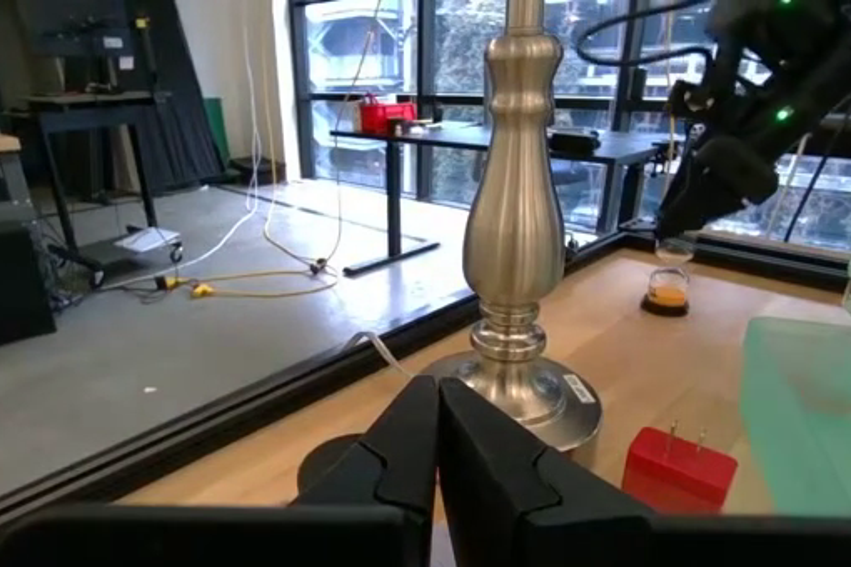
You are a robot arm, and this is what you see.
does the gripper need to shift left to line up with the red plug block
nope
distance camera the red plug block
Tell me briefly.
Estimated at 26.2 cm.
